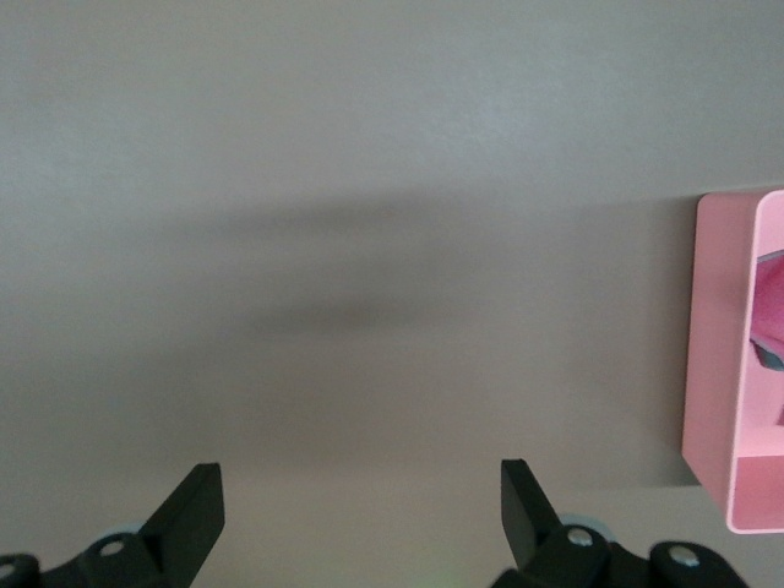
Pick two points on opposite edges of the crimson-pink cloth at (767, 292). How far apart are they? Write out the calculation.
True size ≈ 9.2 cm
Edges: (767, 259), (767, 350)
Apparent size = 350 - 259 = 91 px
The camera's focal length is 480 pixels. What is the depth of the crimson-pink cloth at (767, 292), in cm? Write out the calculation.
Distance from the camera = focal length * true size / apparent size = 480 * 9.2 / 91 = 48.5 cm
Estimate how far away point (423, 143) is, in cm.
46.0
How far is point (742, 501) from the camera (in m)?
0.475
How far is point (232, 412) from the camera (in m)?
0.554
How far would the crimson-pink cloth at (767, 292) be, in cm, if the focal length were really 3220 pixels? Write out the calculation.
Distance from the camera = focal length * true size / apparent size = 3220 * 9.2 / 91 = 325.5 cm
